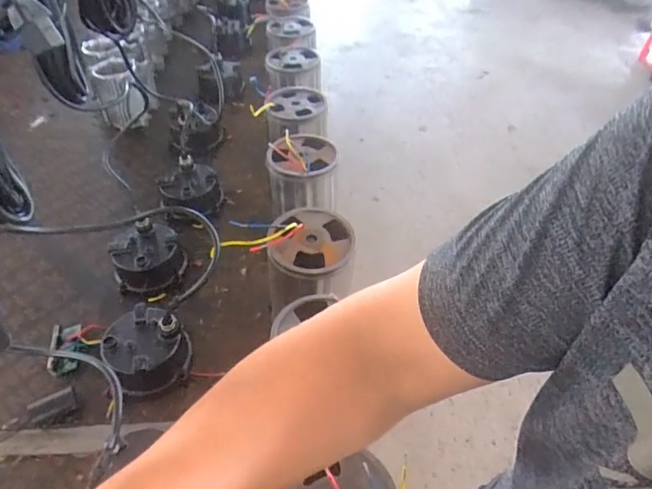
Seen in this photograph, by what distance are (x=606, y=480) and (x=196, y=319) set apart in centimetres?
62.6

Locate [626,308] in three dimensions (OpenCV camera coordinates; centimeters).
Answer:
(14.3, 3.1, 22.4)

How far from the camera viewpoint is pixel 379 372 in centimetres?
30.6

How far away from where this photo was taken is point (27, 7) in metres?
0.306

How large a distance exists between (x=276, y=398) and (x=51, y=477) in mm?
457

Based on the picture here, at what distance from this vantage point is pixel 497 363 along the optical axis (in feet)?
0.921

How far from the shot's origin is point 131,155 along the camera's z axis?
1.001 metres

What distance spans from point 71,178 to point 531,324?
3.247 ft

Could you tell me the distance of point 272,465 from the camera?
1.000 feet

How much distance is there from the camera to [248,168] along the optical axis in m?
1.026

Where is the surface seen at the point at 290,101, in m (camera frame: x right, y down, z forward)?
(-0.068, -0.267, 0.860)

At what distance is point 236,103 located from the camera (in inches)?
46.35

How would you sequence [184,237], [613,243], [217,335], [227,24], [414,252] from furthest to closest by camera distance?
[414,252] > [227,24] > [184,237] > [217,335] > [613,243]

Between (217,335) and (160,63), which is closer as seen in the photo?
(217,335)

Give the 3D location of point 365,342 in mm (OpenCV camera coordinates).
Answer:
(26, 65, 305)

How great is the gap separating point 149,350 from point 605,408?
555mm

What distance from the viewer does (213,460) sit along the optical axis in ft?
0.972

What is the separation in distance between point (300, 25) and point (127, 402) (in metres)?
0.903

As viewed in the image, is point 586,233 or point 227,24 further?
point 227,24

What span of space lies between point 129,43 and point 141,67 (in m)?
0.100

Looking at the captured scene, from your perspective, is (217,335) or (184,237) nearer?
(217,335)

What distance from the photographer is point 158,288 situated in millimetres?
775

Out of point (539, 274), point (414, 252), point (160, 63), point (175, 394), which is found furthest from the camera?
point (414, 252)
